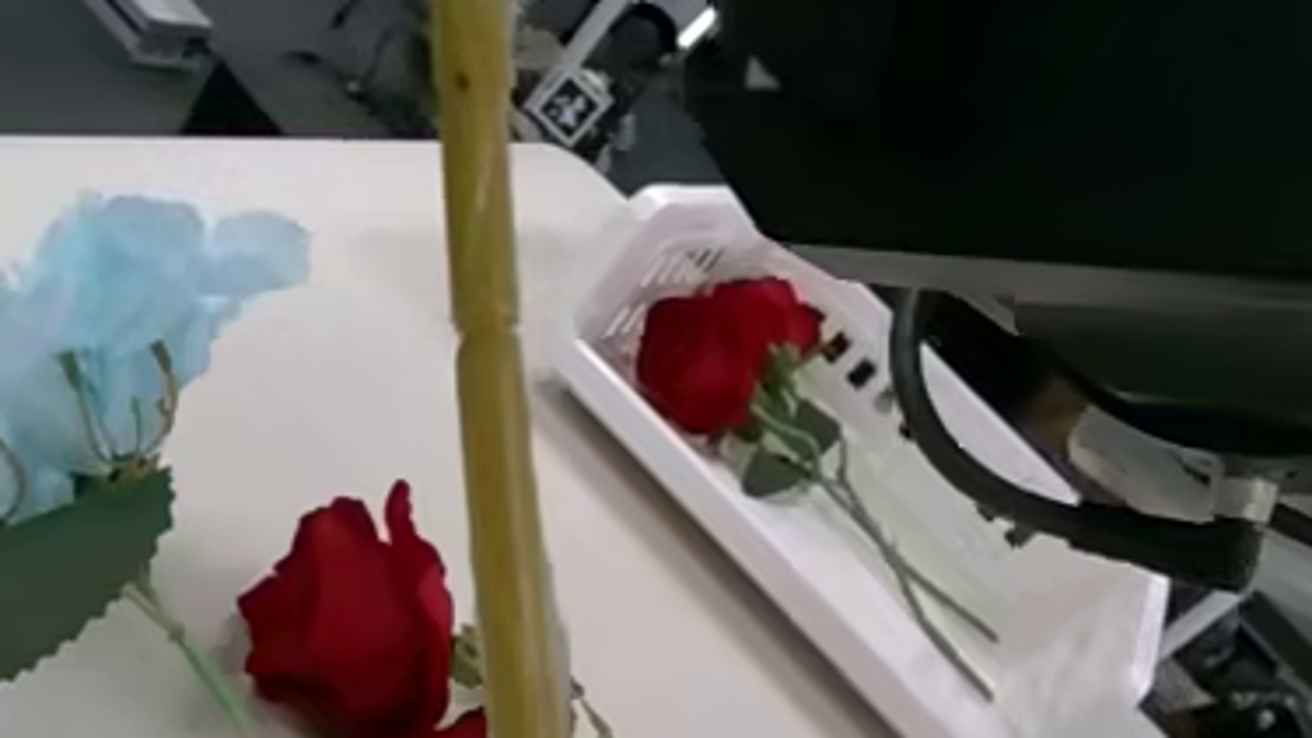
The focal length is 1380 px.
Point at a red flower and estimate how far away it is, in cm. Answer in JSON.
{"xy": [704, 362], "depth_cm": 80.8}
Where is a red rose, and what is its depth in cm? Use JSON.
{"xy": [355, 634], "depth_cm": 44.0}
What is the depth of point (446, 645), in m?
0.458
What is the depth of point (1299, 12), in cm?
12.9
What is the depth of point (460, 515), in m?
0.628
